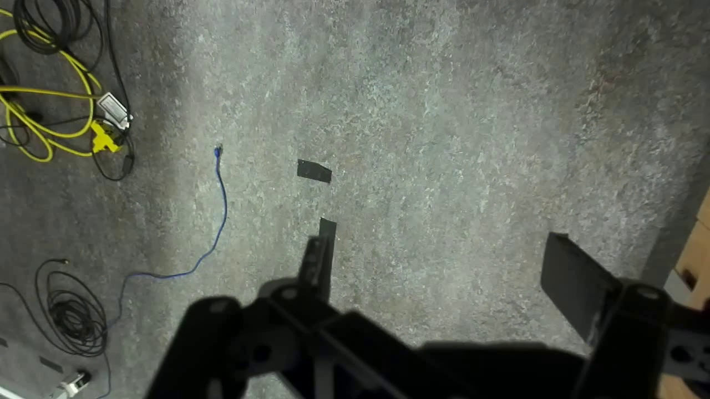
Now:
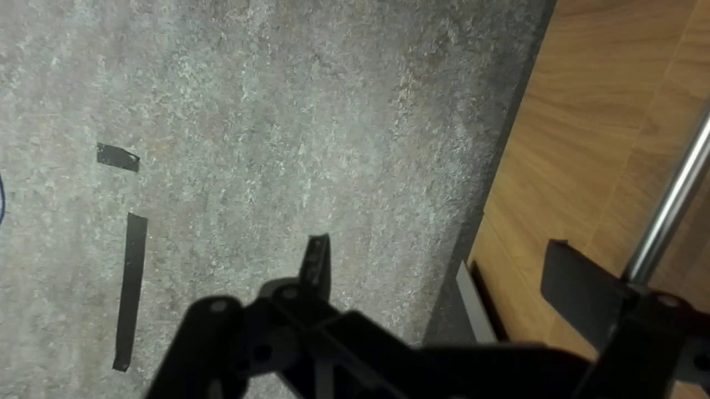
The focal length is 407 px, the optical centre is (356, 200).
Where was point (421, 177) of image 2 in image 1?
[611, 180]
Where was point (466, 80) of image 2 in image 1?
[670, 78]
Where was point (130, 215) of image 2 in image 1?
[322, 220]
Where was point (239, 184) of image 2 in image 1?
[419, 191]
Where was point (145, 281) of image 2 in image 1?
[333, 277]
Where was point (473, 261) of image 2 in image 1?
[686, 271]
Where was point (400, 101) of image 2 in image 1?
[589, 105]
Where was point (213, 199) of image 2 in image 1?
[394, 205]
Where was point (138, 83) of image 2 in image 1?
[333, 107]
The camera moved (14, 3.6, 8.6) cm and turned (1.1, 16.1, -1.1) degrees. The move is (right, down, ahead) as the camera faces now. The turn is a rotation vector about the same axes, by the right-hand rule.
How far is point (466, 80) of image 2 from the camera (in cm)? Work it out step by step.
In image 1: (670, 78)
Lens distortion: small
With the camera's turn undone = (670, 78) rotated by (-1.1, -16.1, 1.1) degrees = (517, 108)
Disparity in x = 517 − 466 = 51 px
Pixels from centre = 517 − 356 = 161 px
Depth = (focal length × move right − pixels from centre × move ahead) / disparity = (407 × 14 − 161 × 8.6) / 51 = (5698 − 1384.6) / 51 = 4313.4 / 51 = 84.6 cm
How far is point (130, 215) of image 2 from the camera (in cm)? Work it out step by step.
In image 1: (322, 220)
Lens distortion: small
With the camera's turn undone = (322, 220) rotated by (-1.1, -16.1, 1.1) degrees = (200, 228)
Disparity in x = 200 − 130 = 70 px
Pixels from centre = 200 − 356 = -156 px
Depth = (focal length × move right − pixels from centre × move ahead) / disparity = (407 × 14 − (-156) × 8.6) / 70 = (5698 − (-1341.6)) / 70 = 7039.6 / 70 = 100.6 cm
